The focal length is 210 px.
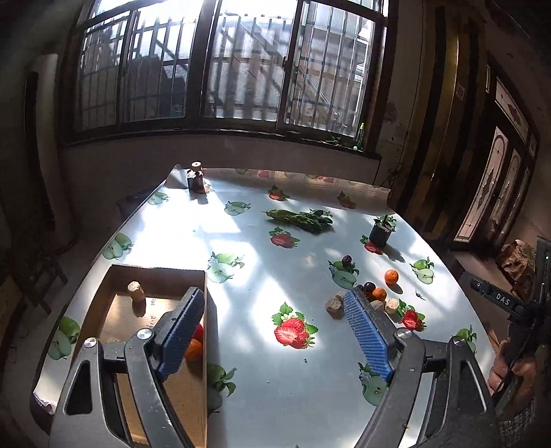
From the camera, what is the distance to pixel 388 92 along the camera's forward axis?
1.077 metres

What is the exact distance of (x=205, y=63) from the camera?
1.030 metres

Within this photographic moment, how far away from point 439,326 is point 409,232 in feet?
1.174

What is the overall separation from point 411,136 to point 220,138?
4.493ft

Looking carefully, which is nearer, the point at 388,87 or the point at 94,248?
the point at 388,87

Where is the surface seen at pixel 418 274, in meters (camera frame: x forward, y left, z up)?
(0.471, -0.391, -0.116)

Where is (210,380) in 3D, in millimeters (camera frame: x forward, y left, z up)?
(229, 88, -204)

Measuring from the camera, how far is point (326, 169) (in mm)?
1384

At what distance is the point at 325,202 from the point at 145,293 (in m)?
0.638

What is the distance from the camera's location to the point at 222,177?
29.44 inches

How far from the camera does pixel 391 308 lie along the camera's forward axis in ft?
1.152

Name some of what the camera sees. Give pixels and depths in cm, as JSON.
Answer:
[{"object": "orange", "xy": [194, 350], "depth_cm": 23.9}]

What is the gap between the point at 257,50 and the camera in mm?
1016

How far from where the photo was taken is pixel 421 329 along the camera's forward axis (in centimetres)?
32.5

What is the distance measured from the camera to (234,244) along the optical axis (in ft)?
1.578

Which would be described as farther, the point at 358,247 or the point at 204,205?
the point at 204,205

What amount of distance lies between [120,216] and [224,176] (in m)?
1.327

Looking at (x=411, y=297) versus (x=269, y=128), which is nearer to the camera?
(x=411, y=297)
